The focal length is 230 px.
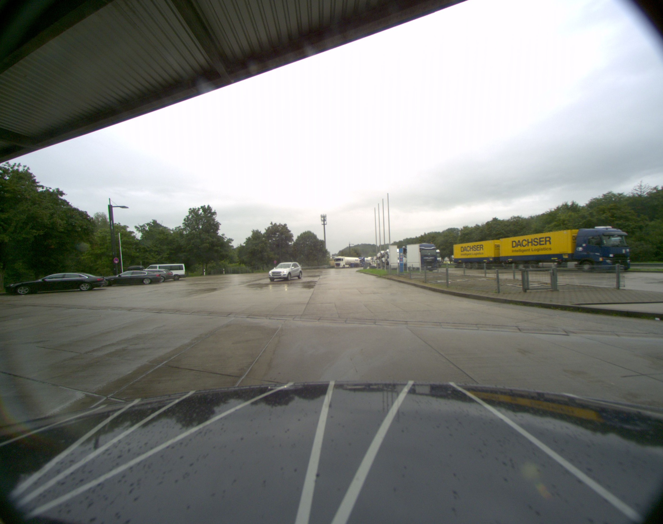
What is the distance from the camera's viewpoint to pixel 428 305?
28.0ft

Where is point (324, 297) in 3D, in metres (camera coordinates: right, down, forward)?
(-0.41, 1.56, 11.21)

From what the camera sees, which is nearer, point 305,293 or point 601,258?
point 305,293

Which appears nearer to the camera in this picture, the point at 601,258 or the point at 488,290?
the point at 488,290

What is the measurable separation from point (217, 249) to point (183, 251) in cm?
741

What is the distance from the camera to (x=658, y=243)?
3080 centimetres

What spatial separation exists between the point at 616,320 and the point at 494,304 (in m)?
2.73

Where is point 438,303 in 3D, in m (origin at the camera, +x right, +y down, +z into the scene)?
(3.98, 1.48, 8.81)

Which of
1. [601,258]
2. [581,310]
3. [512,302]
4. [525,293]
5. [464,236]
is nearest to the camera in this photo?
[581,310]

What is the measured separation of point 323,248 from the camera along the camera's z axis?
6534 centimetres

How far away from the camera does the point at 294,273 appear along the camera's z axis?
22.4 meters

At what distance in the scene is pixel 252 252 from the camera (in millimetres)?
54581

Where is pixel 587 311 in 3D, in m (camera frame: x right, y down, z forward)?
(6.78, 1.24, 6.21)

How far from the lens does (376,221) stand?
120ft

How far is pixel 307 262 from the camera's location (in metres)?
63.1

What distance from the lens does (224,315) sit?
7.71 meters

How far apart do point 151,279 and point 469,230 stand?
61.6m

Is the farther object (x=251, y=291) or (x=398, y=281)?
(x=398, y=281)

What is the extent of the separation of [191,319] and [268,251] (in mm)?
48621

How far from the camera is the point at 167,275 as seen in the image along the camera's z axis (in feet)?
83.5

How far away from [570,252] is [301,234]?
54718mm

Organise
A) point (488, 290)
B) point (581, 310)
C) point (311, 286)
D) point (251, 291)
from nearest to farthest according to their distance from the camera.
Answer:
point (581, 310)
point (488, 290)
point (251, 291)
point (311, 286)

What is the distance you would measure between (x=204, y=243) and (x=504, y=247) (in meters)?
45.8
